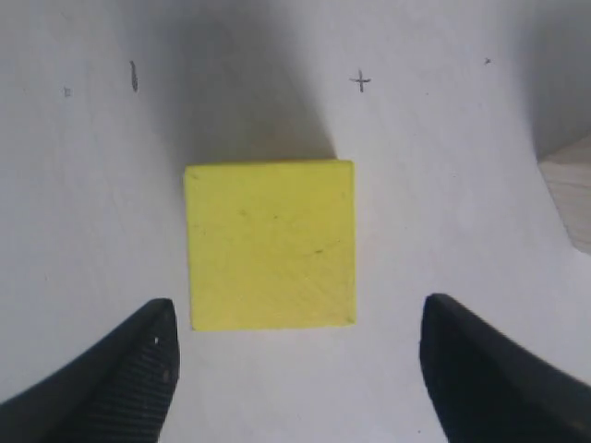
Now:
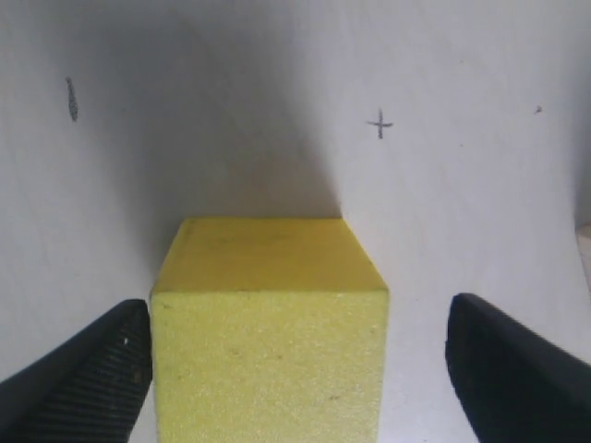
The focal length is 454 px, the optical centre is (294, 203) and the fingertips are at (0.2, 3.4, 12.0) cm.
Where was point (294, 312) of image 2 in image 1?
[286, 181]
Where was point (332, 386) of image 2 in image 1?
[317, 242]
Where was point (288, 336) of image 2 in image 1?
[282, 200]
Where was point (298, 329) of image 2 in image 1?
[289, 194]
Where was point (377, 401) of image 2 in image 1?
[351, 255]
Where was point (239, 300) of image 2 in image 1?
[246, 171]
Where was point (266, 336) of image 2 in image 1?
[266, 200]
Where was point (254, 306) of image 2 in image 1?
[257, 177]
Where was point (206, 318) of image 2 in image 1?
[223, 187]
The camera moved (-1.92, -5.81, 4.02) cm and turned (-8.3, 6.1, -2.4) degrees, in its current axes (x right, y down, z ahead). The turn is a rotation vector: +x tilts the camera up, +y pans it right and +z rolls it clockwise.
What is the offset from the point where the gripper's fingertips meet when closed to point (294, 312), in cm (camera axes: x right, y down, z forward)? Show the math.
Same point in image 1: (286, 181)
Lens distortion: small
With the camera's turn undone = (286, 181) rotated by (8.3, -6.1, 2.4) degrees = (239, 112)
Disparity in y = 112 - 312 = -200 px
Pixels from centre = 112 - 203 = -91 px
Depth = (focal length · move down - pixels from centre · move ahead) / disparity = (454 · (-5.81) - (-91) · 4.02) / (-200) = (-2637.74 - (-365.82)) / (-200) = -2271.92 / (-200) = 11.4 cm
Right of the camera = (x - centre x) · depth / focal length = (294 - 294) · 11.4 / 454 = 0.0 cm
Down from the camera = (y - centre y) · depth / focal length = (312 - 203) · 11.4 / 454 = 2.7 cm
From the fingertips = (right, down, depth) - fingertips = (0.0, 2.7, 11.4) - (0.2, 3.4, 12.0) = (-0.2, -0.7, -0.6) cm
Between the fingers? yes
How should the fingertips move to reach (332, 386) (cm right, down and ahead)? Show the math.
Same point in image 1: (317, 242)
Lens distortion: small
With the camera's turn undone = (317, 242) rotated by (8.3, -6.1, 2.4) degrees = (268, 176)
Disparity in y = 176 - 386 = -210 px
Pixels from centre = 176 - 203 = -27 px
Depth = (focal length · move down - pixels from centre · move ahead) / disparity = (454 · (-5.81) - (-27) · 4.02) / (-210) = (-2637.74 - (-108.54)) / (-210) = -2529.2 / (-210) = 12.0 cm
Right of the camera = (x - centre x) · depth / focal length = (332 - 294) · 12.0 / 454 = 1.0 cm
Down from the camera = (y - centre y) · depth / focal length = (386 - 203) · 12.0 / 454 = 4.8 cm
From the fingertips = (right, down, depth) - fingertips = (1.0, 4.8, 12.0) - (0.2, 3.4, 12.0) = (0.8, 1.4, 0.0) cm
Between the fingers? maybe
